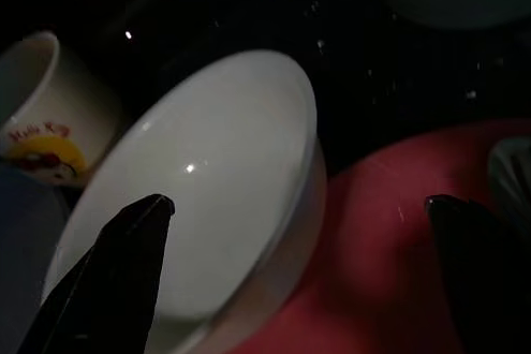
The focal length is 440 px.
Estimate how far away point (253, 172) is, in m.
0.22
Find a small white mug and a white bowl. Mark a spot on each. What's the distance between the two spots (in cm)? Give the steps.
Small white mug: pixel (32, 112), depth ~ 22.5 cm
White bowl: pixel (209, 193), depth ~ 22.6 cm
Difference in the image plane ~ 10.1 cm
Depth difference = 22.6 - 22.5 = 0.1 cm
Distance = sqrt(difference in the image plane**2 + depth difference**2) = sqrt(10.1**2 + 0.1**2) = 10.1 cm
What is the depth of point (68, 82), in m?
0.24
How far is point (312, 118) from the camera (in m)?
0.15
